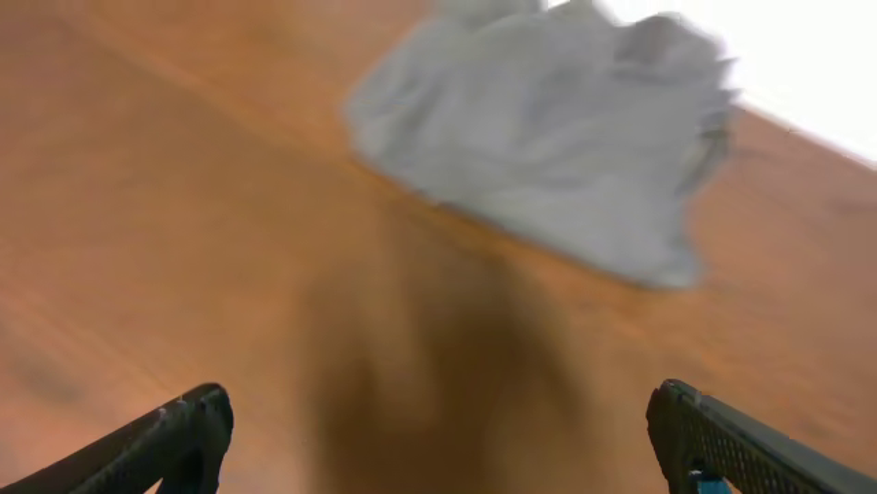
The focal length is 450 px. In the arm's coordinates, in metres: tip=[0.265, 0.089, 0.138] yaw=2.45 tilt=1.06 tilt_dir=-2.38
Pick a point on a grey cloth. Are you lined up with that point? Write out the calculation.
Grey cloth: at (537, 114)
Spot straight below the gripper: (376, 484)
Offset right in the image ≈ 0.095 m
Offset up in the image ≈ 0.245 m
Image right, in the arm's axes = (cos(yaw), sin(yaw)) = (cos(2.45), sin(2.45)) = (-0.770, 0.638)
Image up, in the arm's axes = (-sin(yaw), cos(yaw)) = (-0.638, -0.770)
Move = offset right × image right + offset up × image up = 0.095 × (-0.770, 0.638) + 0.245 × (-0.638, -0.770) = (-0.229, -0.128) m
Goal = tip + move = (0.265, 0.089) + (-0.229, -0.128) = (0.036, -0.039) m
Length of the move = √((-0.229)² + (-0.128)²) = 0.262 m
Lined up (within 0.02 m)? 0.262 ≥ 0.02, so no
